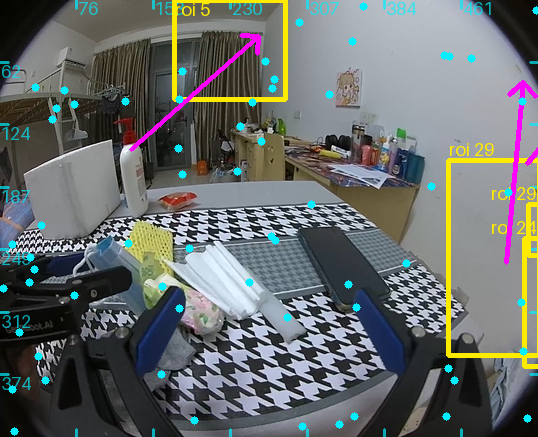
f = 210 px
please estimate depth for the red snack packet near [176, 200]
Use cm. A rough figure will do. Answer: 38cm
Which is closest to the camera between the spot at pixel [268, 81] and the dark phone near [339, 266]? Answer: The dark phone near [339, 266]
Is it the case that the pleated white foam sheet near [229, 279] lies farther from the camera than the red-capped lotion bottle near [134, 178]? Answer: No
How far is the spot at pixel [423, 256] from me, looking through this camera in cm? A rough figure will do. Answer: 84cm
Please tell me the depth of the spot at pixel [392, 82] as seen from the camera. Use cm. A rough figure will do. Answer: 80cm
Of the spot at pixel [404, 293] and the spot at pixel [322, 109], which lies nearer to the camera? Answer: The spot at pixel [404, 293]
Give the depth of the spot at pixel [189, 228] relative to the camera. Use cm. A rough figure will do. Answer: 33cm
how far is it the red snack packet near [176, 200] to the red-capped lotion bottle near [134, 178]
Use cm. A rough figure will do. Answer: 10cm
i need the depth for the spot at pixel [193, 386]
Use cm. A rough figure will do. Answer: 12cm
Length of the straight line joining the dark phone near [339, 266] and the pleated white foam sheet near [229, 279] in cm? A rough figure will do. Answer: 14cm
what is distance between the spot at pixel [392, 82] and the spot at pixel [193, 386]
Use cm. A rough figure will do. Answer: 141cm
